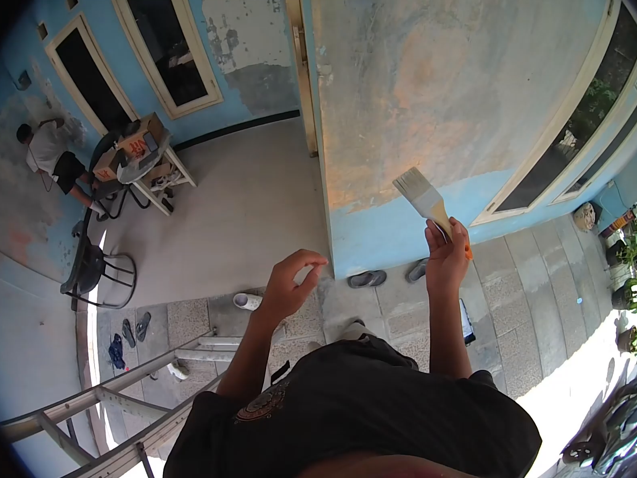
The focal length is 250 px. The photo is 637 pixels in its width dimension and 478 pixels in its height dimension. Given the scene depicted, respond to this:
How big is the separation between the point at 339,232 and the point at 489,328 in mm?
1371

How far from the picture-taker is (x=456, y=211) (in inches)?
40.39

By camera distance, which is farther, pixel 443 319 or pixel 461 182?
pixel 461 182

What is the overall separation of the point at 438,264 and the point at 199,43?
226.4cm

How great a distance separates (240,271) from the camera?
1.743 metres

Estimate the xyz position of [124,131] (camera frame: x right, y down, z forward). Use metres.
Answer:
(-1.598, -0.860, 1.407)

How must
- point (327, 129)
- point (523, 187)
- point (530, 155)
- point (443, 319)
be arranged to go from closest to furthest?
point (443, 319), point (327, 129), point (530, 155), point (523, 187)

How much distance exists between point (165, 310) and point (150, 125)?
1.415 meters

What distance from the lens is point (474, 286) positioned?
1518mm

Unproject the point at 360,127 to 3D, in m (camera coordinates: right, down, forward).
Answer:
(0.094, -0.252, 0.516)

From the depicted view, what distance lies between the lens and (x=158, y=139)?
1492 mm

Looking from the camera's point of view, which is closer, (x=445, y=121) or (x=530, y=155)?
(x=445, y=121)

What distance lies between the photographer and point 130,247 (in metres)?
1.761

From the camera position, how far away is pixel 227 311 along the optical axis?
156.4 cm

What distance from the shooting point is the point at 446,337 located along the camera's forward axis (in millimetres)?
387

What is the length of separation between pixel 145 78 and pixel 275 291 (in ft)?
7.637

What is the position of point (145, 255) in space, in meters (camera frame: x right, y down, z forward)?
(-1.458, 0.143, 1.714)

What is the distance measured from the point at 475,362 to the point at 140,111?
3420 millimetres

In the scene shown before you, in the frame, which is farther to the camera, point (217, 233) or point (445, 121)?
point (217, 233)

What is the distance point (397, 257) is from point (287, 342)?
0.882 metres

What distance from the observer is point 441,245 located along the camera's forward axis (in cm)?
42.8

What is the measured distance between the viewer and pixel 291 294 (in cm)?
40.2

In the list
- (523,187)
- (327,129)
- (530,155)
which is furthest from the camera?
(523,187)
